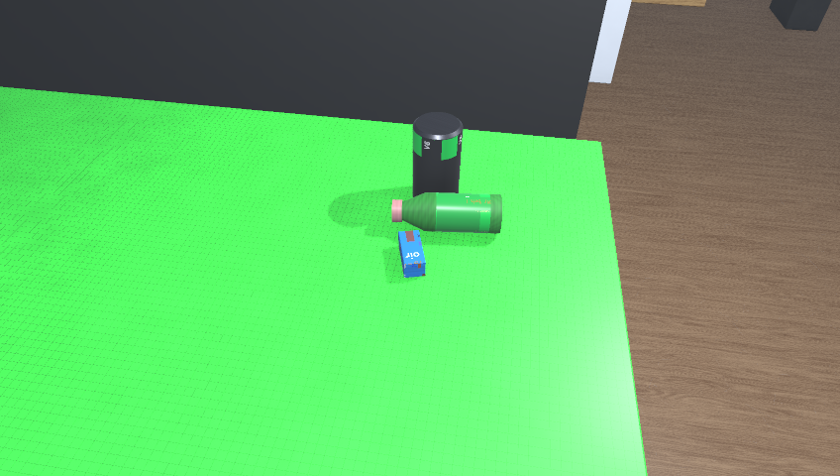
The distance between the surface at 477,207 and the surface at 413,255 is 10.8 centimetres.
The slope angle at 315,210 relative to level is 0 deg.
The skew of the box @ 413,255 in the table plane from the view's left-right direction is 82 deg.
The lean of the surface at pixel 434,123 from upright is 90 deg.
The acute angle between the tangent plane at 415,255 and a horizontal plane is 0 deg.
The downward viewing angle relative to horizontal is 42 deg.
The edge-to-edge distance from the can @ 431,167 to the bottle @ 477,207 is 0.7 centimetres.
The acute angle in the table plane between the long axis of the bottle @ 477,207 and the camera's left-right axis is 2 deg.
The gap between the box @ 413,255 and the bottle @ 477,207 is 1.0 centimetres.
